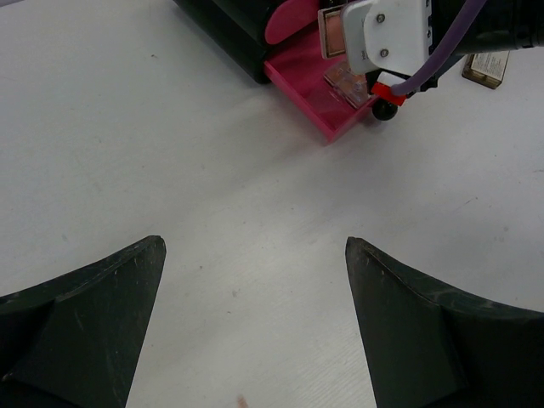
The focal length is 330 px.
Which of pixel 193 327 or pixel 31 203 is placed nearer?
pixel 193 327

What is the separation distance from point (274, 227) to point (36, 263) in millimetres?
253

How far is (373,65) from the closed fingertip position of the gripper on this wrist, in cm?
14.5

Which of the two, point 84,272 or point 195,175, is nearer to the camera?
point 84,272

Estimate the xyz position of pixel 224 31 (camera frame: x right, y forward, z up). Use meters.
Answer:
(-0.049, 0.401, 0.213)

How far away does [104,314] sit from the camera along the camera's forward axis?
97mm

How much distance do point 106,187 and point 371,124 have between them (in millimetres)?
334

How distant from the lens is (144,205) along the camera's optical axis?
0.373 meters

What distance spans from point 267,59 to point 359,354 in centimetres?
34.5

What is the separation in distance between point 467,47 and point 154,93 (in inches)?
13.53

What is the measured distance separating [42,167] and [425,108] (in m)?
0.486

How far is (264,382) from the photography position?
32.1 cm

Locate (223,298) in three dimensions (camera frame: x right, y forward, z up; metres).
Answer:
(-0.043, 0.345, -0.095)

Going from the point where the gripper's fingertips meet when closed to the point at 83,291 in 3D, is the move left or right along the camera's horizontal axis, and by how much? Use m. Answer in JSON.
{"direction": "left", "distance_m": 0.042}

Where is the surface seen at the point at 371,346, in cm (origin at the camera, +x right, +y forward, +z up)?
(3.7, 11.4, -4.8)

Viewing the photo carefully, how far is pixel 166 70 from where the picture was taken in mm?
437

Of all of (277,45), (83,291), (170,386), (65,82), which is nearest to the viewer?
(83,291)

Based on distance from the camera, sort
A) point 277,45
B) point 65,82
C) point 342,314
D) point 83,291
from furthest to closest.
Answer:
point 65,82 → point 277,45 → point 342,314 → point 83,291

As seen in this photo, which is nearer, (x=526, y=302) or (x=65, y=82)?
(x=526, y=302)

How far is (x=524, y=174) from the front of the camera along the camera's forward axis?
423 millimetres

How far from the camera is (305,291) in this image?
354mm

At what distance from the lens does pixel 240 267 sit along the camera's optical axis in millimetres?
357

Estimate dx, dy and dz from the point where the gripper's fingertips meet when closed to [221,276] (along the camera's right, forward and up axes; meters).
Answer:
(-0.041, 0.203, -0.056)

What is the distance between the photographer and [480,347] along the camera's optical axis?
0.056 m

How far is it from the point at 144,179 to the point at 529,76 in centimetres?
55.6

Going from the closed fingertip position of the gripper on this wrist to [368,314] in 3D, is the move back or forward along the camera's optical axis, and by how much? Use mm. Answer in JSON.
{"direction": "back", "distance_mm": 31}

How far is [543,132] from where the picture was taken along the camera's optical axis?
449 mm
